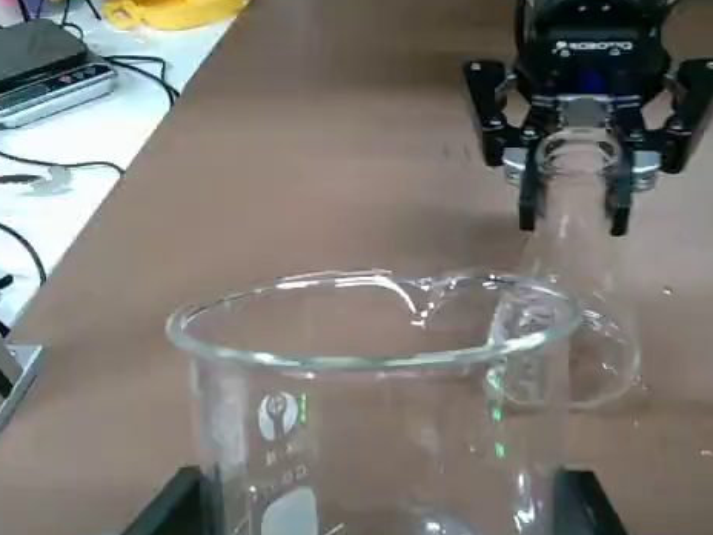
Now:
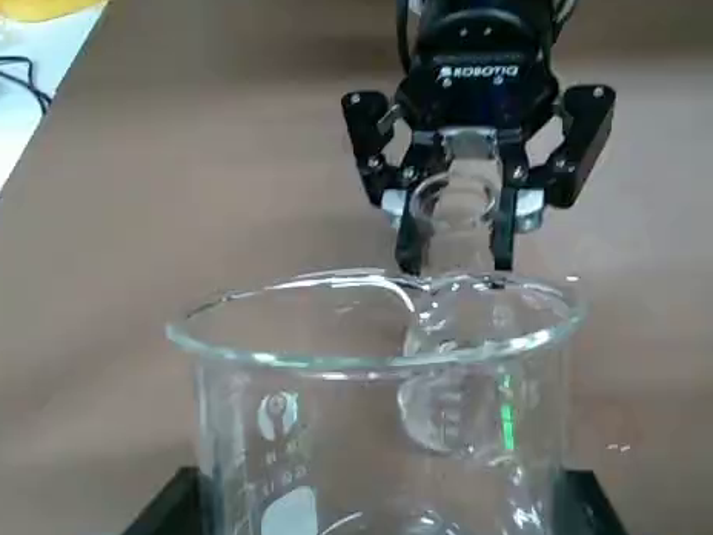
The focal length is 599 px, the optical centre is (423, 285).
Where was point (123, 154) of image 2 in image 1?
[239, 144]
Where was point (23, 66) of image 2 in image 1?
[158, 66]
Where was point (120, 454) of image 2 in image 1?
hidden
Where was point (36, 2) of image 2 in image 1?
[174, 14]
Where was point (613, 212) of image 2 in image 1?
[711, 235]
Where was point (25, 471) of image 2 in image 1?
[129, 404]
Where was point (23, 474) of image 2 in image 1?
[127, 407]
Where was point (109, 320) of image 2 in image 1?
[216, 283]
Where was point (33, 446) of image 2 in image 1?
[137, 384]
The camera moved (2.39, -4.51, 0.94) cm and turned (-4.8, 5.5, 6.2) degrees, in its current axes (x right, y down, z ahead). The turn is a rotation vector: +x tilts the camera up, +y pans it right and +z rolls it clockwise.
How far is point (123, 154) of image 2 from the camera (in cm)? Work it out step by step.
Same point in image 1: (239, 144)
Lens distortion: small
With the camera's turn undone = (239, 144) rotated by (4.8, -5.5, -6.2) degrees = (151, 109)
Parallax in y = 109 - 154 = -45 px
Pixels from centre = 109 - 285 = -176 px
Depth = (focal length * move down - pixels from centre * move ahead) / parallax = (599 * (-4.51) - (-176) * 0.94) / (-45) = (-2701.49 - (-165.44)) / (-45) = -2536.05 / (-45) = 56.4 cm
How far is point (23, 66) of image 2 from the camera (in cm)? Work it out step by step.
Same point in image 1: (158, 66)
Lens distortion: small
With the camera's turn undone = (158, 66) rotated by (4.8, -5.5, -6.2) degrees = (48, 30)
Parallax in y = 30 - 66 = -36 px
Pixels from centre = 30 - 285 = -255 px
Depth = (focal length * move down - pixels from centre * move ahead) / parallax = (599 * (-4.51) - (-255) * 0.94) / (-36) = (-2701.49 - (-239.7)) / (-36) = -2461.79 / (-36) = 68.4 cm
